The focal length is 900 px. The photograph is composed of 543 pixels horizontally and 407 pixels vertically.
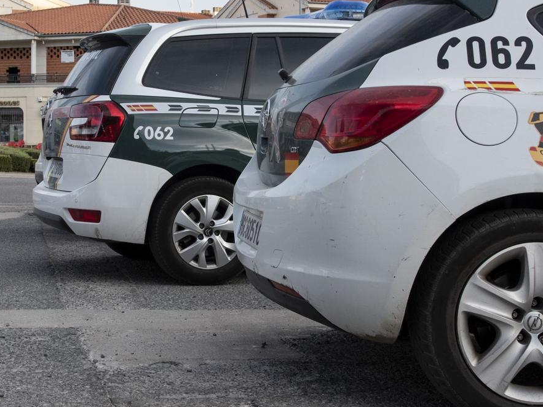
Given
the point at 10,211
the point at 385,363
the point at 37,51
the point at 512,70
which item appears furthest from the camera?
the point at 37,51

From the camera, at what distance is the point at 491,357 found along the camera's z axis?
10.3 ft

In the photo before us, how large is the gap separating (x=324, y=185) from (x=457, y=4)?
33.5 inches

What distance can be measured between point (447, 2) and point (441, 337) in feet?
4.09

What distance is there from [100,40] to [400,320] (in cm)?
406

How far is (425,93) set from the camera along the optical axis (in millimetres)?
3177

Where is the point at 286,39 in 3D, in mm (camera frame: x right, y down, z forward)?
(108, -1198, 6541)

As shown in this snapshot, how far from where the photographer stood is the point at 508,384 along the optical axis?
3164mm

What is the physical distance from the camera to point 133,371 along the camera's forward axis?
3902 millimetres

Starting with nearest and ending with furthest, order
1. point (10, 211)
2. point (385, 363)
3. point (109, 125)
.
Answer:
point (385, 363), point (109, 125), point (10, 211)

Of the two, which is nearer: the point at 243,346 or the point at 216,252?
the point at 243,346

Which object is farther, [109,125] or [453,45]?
[109,125]

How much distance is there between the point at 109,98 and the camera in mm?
5991

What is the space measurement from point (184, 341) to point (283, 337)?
0.52m

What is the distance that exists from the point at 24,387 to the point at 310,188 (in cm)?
144

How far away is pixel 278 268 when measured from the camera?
3.42 m

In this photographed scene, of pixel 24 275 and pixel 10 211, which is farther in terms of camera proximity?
pixel 10 211

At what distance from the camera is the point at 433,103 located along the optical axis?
316cm

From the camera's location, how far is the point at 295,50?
6.53 m

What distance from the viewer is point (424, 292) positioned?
3.18 meters

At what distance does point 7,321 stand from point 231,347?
133cm

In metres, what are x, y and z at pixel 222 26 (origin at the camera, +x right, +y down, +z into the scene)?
(-0.36, -1.28, 6.47)

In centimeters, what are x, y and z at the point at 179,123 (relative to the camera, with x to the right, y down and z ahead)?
(-62, -54, 602)
